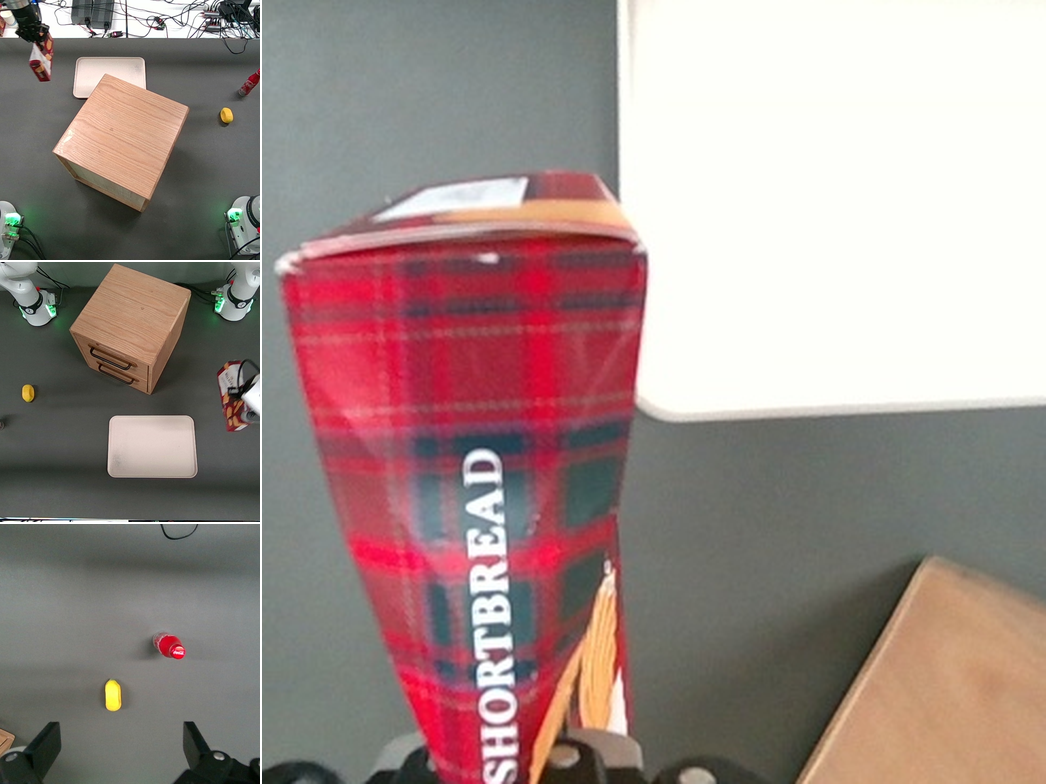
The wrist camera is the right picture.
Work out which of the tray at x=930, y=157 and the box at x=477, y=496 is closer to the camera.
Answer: the box
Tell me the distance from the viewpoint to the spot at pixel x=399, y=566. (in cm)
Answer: about 8.9 centimeters
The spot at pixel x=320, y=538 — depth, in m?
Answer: about 0.462 meters
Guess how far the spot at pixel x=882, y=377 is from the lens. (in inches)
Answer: about 19.7 inches
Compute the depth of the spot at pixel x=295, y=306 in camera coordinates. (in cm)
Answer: about 8.5 centimeters
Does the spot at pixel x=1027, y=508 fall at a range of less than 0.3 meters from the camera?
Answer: no
